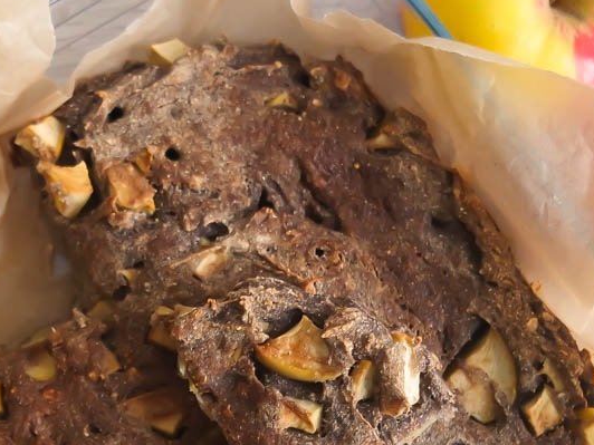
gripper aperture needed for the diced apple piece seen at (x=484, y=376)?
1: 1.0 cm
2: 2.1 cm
2
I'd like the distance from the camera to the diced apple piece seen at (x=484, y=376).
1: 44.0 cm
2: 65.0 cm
1
